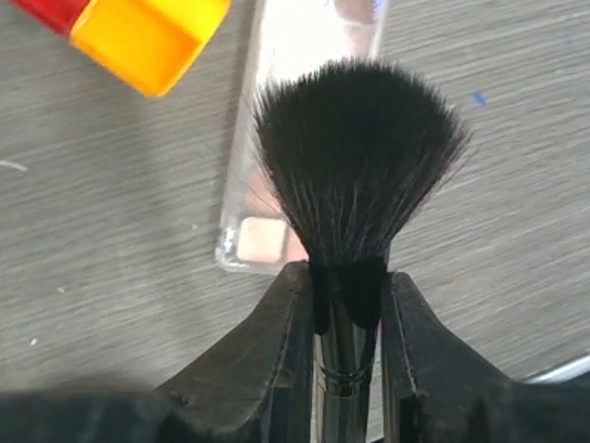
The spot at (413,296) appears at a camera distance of twelve centimetres.
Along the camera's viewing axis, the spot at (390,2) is twenty-six centimetres out.
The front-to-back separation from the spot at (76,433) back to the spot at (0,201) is twenty-one centimetres.
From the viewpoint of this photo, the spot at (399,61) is twenty-seven centimetres away.
